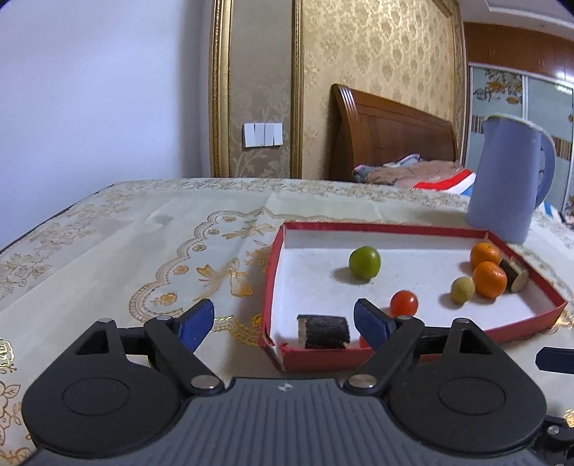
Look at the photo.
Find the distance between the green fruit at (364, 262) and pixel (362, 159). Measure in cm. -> About 108.4 centimeters.
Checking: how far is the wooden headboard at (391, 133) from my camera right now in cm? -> About 139.5 centimeters.
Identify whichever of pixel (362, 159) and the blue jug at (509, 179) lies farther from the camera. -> Pixel (362, 159).
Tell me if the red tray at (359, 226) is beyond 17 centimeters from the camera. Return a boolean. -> True
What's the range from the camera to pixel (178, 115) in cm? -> About 82.4 centimeters.
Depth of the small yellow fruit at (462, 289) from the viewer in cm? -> About 22.1 centimeters.
